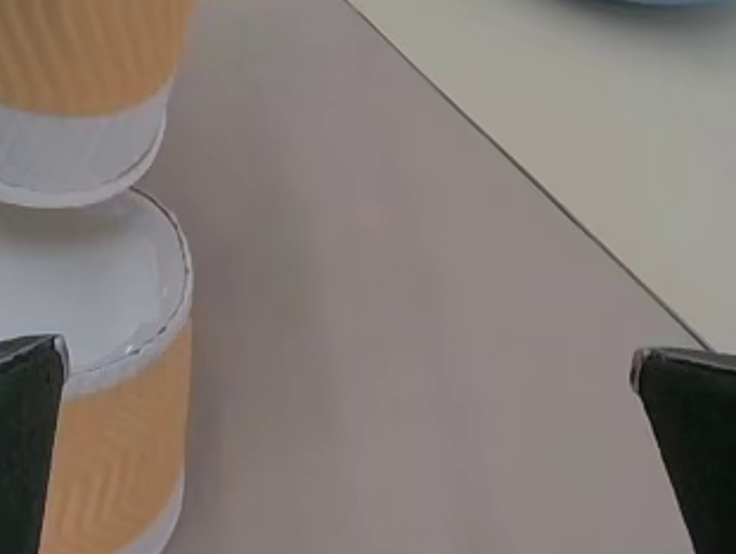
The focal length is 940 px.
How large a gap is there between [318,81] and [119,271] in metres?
0.201

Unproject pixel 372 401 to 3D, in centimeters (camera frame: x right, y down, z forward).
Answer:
(0.1, 3.6, 27.1)

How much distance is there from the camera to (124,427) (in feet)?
0.625

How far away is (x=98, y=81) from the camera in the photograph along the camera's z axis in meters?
0.168

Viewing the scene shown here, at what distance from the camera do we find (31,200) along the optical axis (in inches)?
6.83

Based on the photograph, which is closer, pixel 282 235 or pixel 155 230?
pixel 155 230

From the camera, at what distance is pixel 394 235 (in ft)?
1.058

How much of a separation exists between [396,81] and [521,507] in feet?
0.622

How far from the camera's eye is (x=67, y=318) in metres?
0.174

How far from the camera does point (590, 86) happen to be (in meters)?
0.420

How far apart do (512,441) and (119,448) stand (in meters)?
0.126

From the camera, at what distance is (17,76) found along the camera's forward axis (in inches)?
6.39

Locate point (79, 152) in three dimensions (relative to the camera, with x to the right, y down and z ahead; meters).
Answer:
(-0.055, -0.024, 0.174)

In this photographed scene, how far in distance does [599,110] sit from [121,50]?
28.4 cm

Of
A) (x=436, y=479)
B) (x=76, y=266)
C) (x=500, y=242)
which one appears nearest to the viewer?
(x=76, y=266)

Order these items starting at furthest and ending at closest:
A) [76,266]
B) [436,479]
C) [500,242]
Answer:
[500,242]
[436,479]
[76,266]

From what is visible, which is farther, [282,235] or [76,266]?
[282,235]

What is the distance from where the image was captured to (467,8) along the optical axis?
1.413ft

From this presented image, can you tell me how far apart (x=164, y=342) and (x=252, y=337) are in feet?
0.289

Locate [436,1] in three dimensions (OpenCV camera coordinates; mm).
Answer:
(30, -123, 428)

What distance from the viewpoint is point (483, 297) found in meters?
0.316

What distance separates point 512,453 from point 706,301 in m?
0.118

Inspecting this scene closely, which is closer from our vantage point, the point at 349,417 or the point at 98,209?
the point at 98,209
